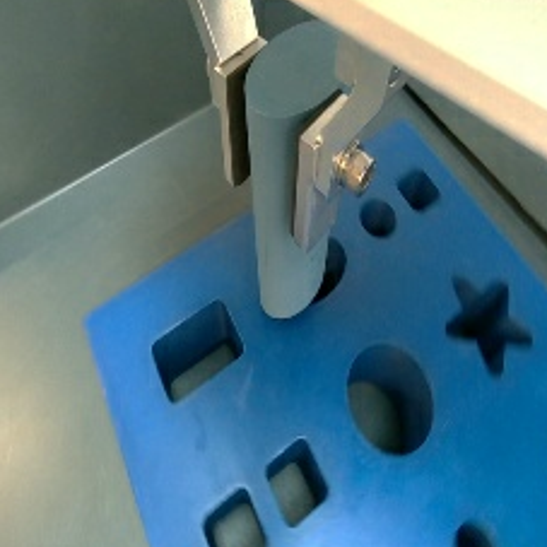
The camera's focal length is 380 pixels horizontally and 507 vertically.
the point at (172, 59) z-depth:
29.2cm.
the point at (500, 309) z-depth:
21.6cm.
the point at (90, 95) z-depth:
26.9cm.
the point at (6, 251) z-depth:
26.6cm.
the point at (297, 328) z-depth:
19.8cm.
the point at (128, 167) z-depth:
30.1cm.
